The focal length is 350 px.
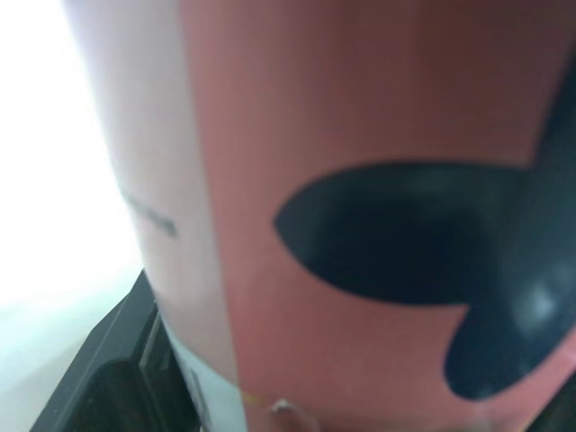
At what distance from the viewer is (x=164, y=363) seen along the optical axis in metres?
0.065

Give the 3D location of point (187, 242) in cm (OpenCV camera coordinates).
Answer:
(-2.0, 0.5, 6.8)

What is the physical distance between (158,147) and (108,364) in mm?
39

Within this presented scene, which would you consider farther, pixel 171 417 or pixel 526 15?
pixel 171 417

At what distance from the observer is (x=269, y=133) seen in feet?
0.177

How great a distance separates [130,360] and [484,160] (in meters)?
0.067

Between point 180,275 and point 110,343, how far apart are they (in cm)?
1.7

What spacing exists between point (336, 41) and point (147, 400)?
66mm

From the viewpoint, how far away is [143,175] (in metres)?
0.067

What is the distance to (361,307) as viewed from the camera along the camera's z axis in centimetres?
6.4

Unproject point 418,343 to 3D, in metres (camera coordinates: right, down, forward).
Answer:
(0.024, 0.024, 0.066)

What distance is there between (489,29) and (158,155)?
0.054 m

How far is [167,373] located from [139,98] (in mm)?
50

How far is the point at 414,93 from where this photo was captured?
49mm

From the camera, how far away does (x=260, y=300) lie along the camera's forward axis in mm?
66

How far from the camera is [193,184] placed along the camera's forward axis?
0.203 feet

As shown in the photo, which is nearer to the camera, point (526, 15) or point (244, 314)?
point (526, 15)

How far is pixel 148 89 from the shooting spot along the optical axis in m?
0.059

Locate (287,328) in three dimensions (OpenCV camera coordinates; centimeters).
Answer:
(-0.1, 2.1, 6.7)

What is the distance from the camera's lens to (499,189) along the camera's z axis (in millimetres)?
55
